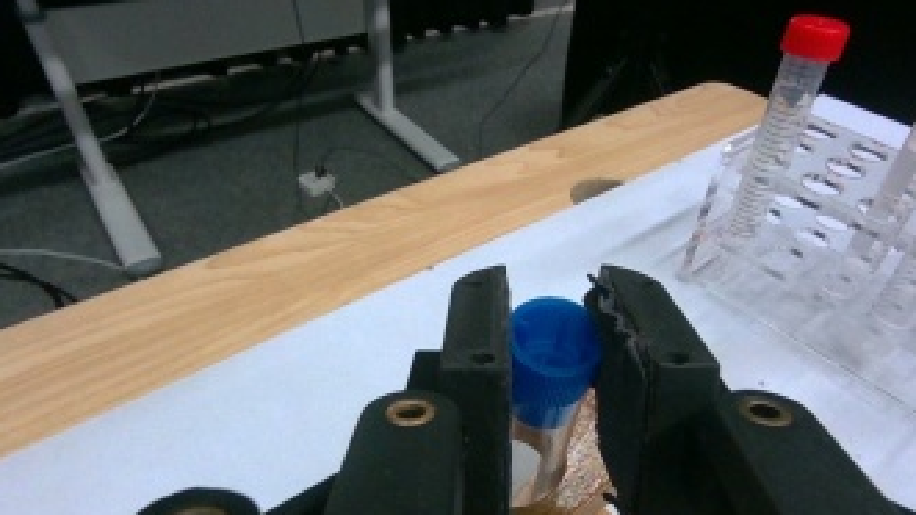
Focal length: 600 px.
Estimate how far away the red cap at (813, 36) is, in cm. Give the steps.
Real span ≈ 2.0 cm
Opposite edges: (787, 30), (841, 43)
Span in pixels = √((841 - 787)² + (43 - 30)²) = 56 px
Distance = focal length × real span / span in pixels = 600 × 2.0 / 56 = 21.4 cm
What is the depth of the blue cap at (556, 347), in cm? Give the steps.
Real span ≈ 1.9 cm
Opposite edges: (556, 300), (556, 425)
Span in pixels = 425 - 300 = 125 px
Distance = focal length × real span / span in pixels = 600 × 1.9 / 125 = 9.1 cm
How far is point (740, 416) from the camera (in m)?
0.067
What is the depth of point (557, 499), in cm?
10.3
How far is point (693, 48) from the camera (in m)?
1.326
